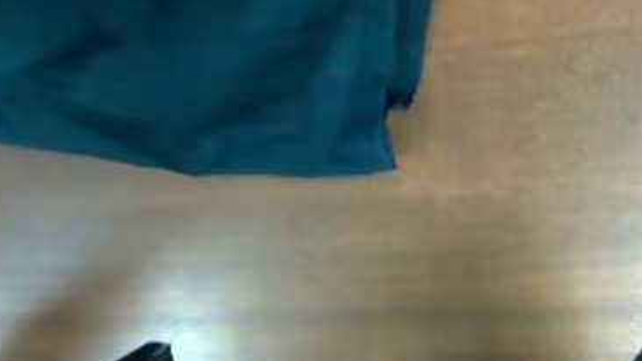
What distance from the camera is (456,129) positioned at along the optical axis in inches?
12.17

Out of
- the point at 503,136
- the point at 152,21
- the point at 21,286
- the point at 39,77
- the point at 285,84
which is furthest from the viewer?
the point at 21,286

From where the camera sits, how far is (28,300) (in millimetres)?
452

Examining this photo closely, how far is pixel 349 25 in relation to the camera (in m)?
0.31

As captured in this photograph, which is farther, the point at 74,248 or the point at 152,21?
the point at 74,248

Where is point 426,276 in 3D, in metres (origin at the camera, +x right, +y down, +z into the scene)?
(0.064, 0.057, 0.334)

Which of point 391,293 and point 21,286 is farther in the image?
point 21,286

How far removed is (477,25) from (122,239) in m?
0.28

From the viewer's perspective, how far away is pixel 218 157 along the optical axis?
1.180ft

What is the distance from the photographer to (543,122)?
0.29 m

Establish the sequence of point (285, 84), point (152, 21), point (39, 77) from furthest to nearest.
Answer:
point (39, 77) → point (152, 21) → point (285, 84)

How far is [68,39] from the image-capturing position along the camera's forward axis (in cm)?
38.7

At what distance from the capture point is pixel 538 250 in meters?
0.31

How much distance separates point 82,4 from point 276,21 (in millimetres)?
134

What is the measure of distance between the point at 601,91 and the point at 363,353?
0.21 metres

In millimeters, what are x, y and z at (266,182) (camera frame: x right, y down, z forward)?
(-32, 1, 360)

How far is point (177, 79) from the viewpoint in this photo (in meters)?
0.36

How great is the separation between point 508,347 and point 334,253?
119 mm

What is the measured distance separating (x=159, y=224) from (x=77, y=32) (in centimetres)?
13.4

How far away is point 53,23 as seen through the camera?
390 millimetres

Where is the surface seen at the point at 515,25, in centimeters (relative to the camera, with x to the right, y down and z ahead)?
(10.3, -8.2, 28.6)

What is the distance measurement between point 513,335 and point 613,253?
75 mm

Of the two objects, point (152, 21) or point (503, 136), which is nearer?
point (503, 136)
